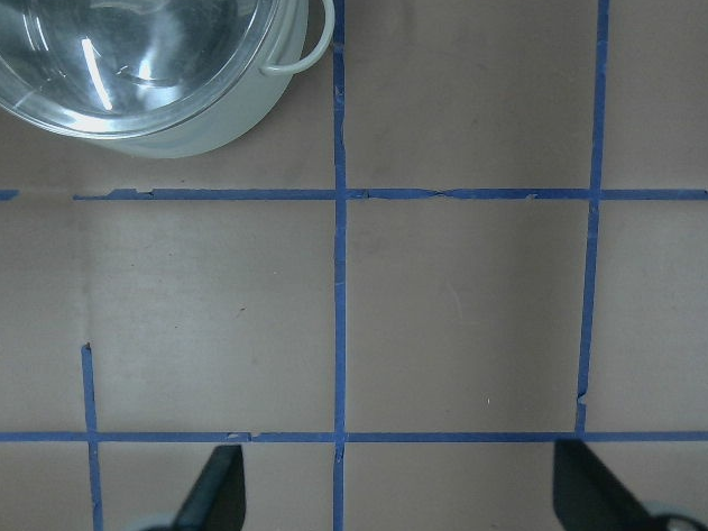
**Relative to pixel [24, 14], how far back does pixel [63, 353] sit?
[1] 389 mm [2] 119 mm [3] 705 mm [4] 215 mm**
[2] 119 mm

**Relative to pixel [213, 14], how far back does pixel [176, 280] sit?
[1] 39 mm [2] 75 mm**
[2] 75 mm

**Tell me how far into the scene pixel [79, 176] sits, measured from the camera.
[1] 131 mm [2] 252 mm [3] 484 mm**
[3] 484 mm

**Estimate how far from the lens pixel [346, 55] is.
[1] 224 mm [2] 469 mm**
[2] 469 mm

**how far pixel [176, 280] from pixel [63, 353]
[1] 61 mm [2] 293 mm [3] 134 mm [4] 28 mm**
[3] 134 mm

